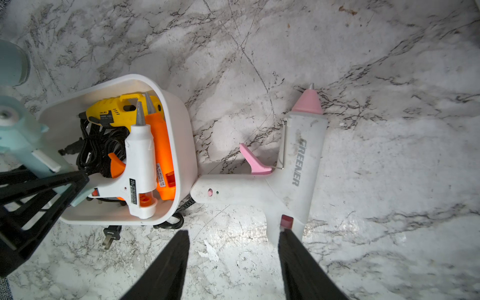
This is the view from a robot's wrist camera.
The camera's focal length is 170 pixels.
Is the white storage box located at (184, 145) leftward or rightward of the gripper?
Left
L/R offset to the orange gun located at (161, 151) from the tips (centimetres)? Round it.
Left 9 cm
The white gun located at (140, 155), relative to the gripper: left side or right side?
Left
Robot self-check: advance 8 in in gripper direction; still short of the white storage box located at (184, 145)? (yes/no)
No
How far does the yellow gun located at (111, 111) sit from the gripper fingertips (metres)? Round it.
Approx. 0.23 m
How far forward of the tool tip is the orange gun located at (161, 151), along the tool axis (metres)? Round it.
Approx. 0.11 m
